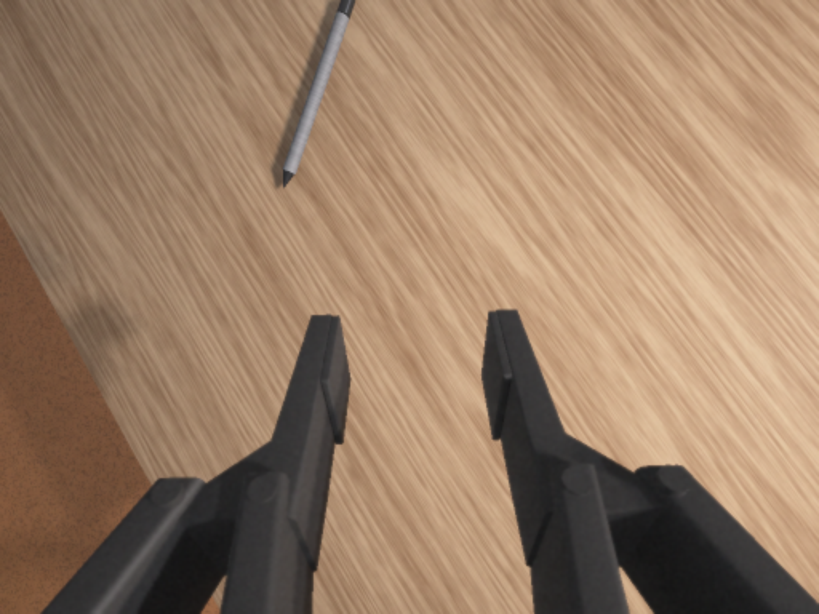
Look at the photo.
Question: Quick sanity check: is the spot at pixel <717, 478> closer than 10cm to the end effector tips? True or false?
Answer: false

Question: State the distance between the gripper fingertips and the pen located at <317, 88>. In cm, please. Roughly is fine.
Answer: 24

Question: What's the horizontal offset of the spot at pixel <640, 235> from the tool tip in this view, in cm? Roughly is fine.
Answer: 13 to the right

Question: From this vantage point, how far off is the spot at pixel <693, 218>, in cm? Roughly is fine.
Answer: 24

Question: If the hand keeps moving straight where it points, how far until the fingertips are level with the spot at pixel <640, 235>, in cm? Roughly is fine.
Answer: 13

